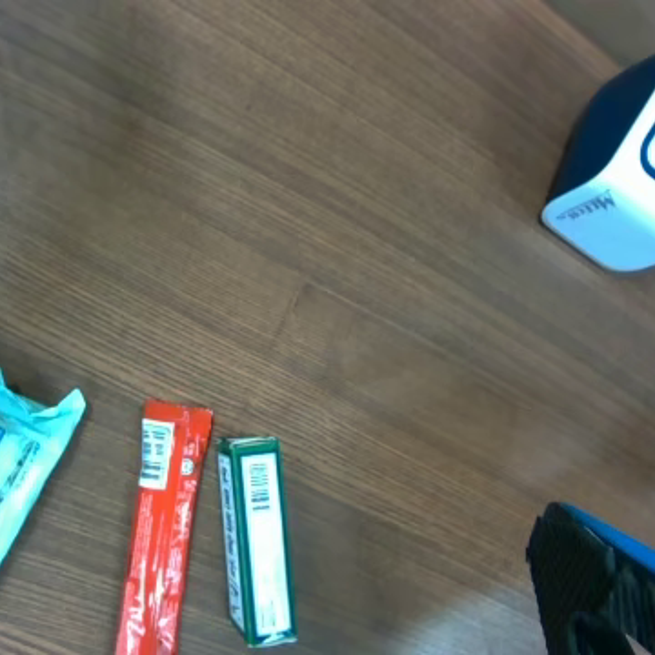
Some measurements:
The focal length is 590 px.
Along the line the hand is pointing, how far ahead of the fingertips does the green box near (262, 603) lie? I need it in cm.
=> Approx. 11.9 cm.
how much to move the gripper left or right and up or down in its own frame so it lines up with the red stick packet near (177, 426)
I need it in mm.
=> Left: 32 mm; down: 102 mm.
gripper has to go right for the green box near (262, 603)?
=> Yep.
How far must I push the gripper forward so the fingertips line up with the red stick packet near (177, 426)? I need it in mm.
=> Approx. 174 mm.
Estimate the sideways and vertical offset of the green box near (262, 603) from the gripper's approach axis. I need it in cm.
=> Right: 1.0 cm; down: 16.2 cm.
